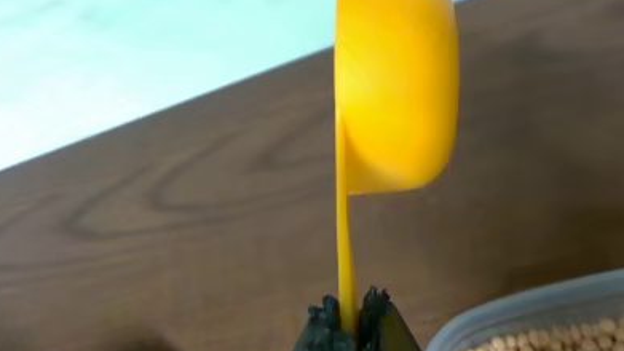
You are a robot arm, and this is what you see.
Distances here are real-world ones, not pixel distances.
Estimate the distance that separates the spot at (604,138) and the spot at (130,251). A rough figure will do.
0.37 metres.
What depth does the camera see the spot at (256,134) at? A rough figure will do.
0.46 metres.
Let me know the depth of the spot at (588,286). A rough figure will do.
0.22 metres.
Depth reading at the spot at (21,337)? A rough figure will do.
0.44 metres.
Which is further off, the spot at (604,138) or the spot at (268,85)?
The spot at (268,85).
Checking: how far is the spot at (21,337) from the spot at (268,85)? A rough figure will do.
0.30 metres.
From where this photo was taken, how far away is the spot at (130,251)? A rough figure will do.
0.44 metres.
